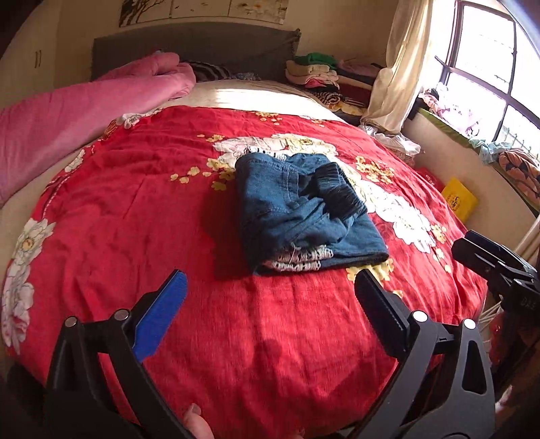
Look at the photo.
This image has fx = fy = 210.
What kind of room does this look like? It looks like a bedroom with a large window on the right.
Tell me which of point 240,77 and the red floral bedspread seen at 135,209 is more distant from the lens. point 240,77
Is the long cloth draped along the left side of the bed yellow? No, the cloth along the left side is pink.
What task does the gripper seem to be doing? It seems to be folding or handling a dark blue piece of clothing.
Work out how far point 421,293 is from the camera's viewpoint. Use centimetres. Roughly is fine. 21 centimetres
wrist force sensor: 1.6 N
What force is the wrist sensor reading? The wrist force sensor reads 1.6 N.
How far does point 287,273 lie from the point of view of this shot (centimetres)? Roughly is fine. 21 centimetres
